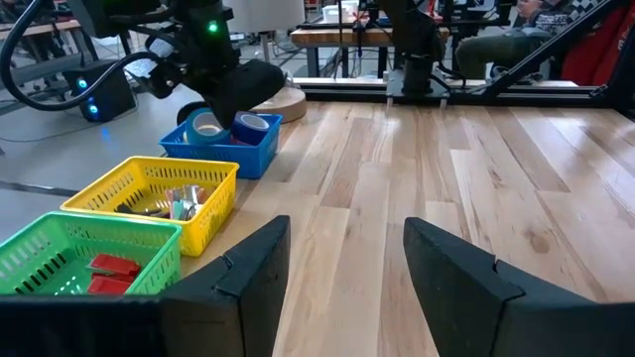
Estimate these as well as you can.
- further back: the surface at x=376, y=204 or the surface at x=51, y=97: the surface at x=51, y=97
- depth of the surface at x=132, y=208: 0.400 meters
- straight-line distance the surface at x=216, y=114 to the surface at x=303, y=264: 0.220 meters
